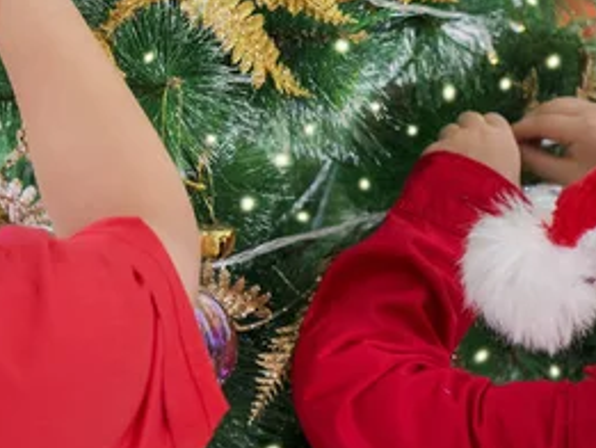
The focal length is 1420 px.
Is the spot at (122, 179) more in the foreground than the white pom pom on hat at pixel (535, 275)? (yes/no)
Yes.
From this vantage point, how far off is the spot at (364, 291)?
68.5 cm.
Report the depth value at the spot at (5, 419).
46.5 cm.
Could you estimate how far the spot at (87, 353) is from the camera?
47.6 cm.
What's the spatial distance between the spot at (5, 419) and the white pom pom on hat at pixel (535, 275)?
30.2 cm.
